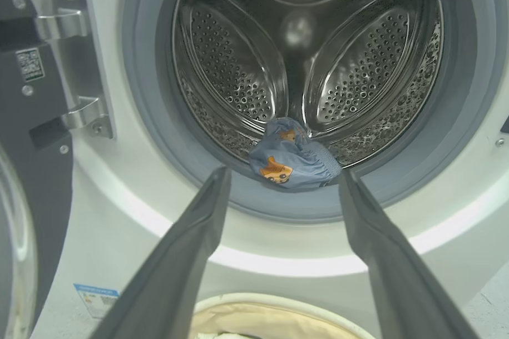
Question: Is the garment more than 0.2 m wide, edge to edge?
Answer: No

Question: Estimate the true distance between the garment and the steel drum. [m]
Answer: 0.308 m

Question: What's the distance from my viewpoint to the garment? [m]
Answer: 0.370 m

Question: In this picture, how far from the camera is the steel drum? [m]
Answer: 0.584 m

